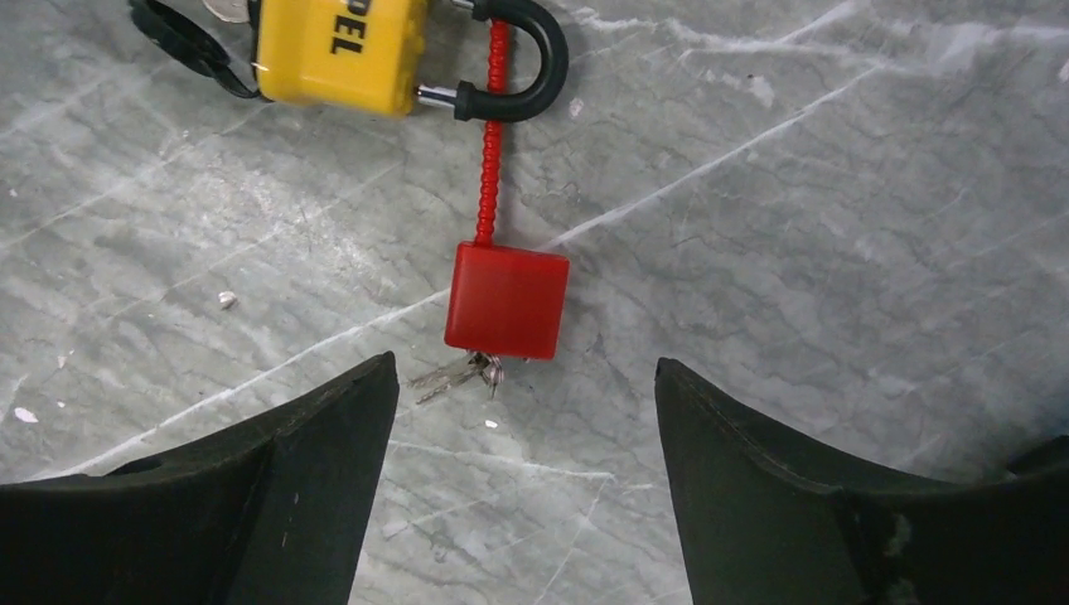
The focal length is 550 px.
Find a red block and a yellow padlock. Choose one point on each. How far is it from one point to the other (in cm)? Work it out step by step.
Red block: at (509, 280), depth ≈ 15.9 cm
Yellow padlock: at (335, 47), depth ≈ 13.6 cm
Gap in the image plane ≈ 7.1 cm
Depth gap = 15.9 - 13.6 = 2.3 cm
Straight-line distance = sqrt(gap in the image plane^2 + depth gap^2) = sqrt(7.1^2 + 2.3^2) = 7.5 cm
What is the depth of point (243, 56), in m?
0.16
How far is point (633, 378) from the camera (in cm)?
18.5
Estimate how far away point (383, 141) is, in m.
0.17
